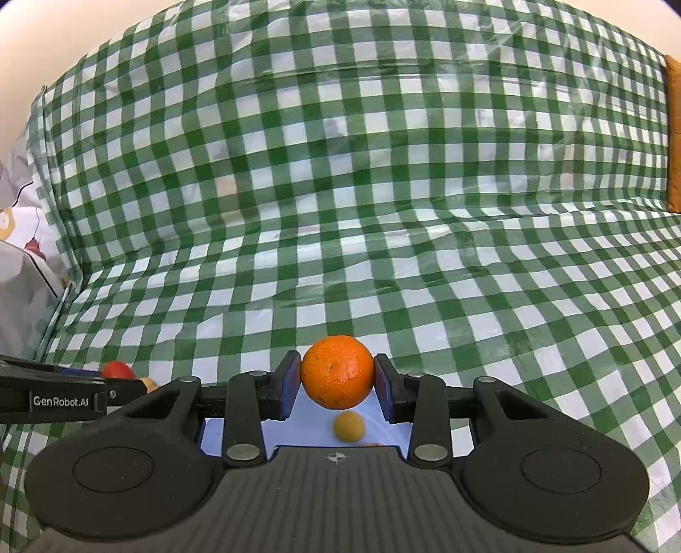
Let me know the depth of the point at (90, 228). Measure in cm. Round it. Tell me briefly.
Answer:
About 45 centimeters.
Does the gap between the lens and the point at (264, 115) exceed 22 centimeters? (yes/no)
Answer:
yes
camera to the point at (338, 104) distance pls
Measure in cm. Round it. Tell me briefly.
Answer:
Estimated at 42 centimeters.
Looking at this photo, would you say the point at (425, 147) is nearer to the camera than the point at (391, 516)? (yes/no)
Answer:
no
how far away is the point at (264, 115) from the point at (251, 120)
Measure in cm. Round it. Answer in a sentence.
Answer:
I get 2 centimeters.
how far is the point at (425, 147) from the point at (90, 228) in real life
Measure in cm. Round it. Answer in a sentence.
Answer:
I get 60 centimeters.
